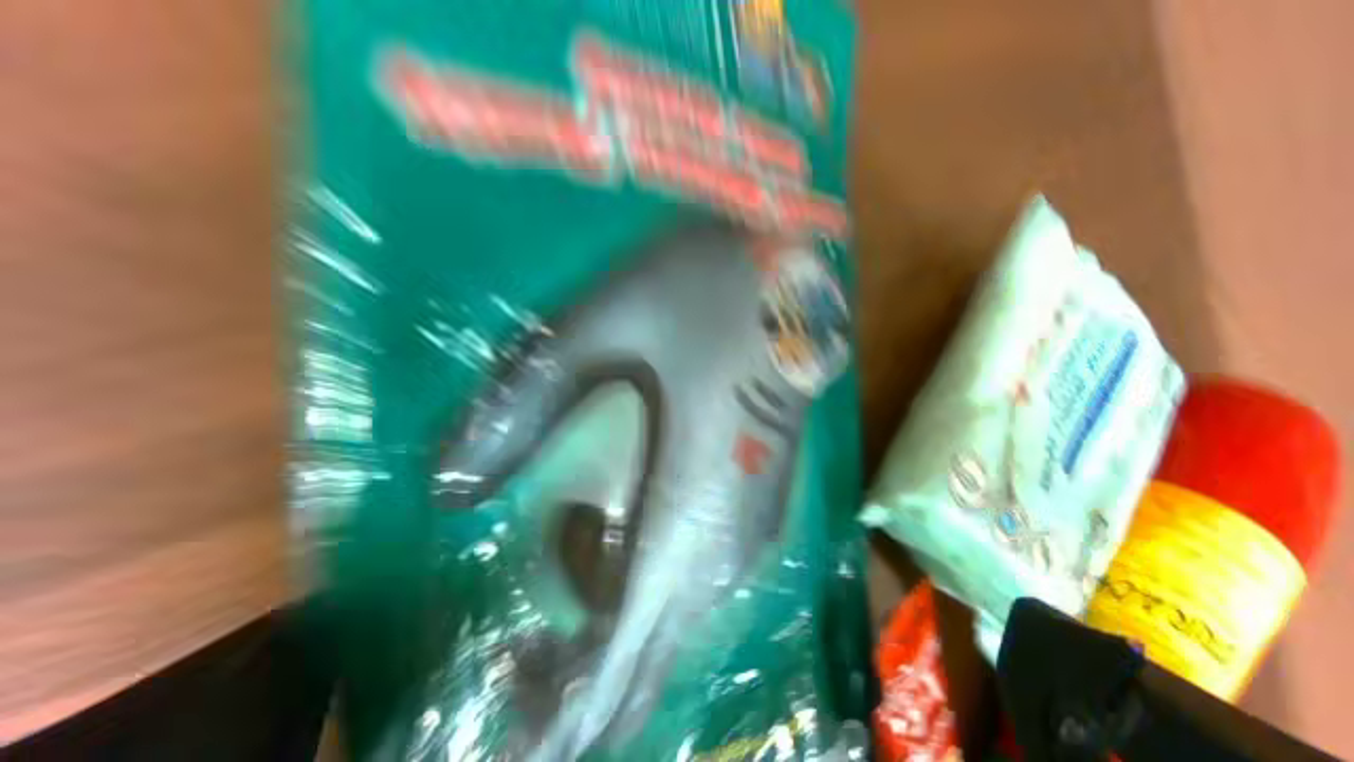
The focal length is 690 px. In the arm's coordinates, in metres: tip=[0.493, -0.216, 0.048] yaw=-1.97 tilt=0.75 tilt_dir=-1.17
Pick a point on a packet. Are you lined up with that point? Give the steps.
Packet: at (1027, 445)
Going straight down, the gripper lands at: (568, 585)
Offset right in the picture ≈ 0.122 m
Offset up in the picture ≈ 0.025 m
Picture right, in the arm's axes = (cos(yaw), sin(yaw)) = (cos(-1.97), sin(-1.97)) = (-0.389, -0.921)
Picture up, in the arm's axes = (-sin(yaw), cos(yaw)) = (0.921, -0.389)
Move = offset right × picture right + offset up × picture up = 0.122 × (-0.389, -0.921) + 0.025 × (0.921, -0.389) = (-0.024, -0.122) m
Goal = tip + move = (0.493, -0.216) + (-0.024, -0.122) = (0.469, -0.338) m
Distance to move = √((-0.024)² + (-0.122)²) = 0.124 m
Lined up (within 0.02 m)? 0.124 ≥ 0.02, so no
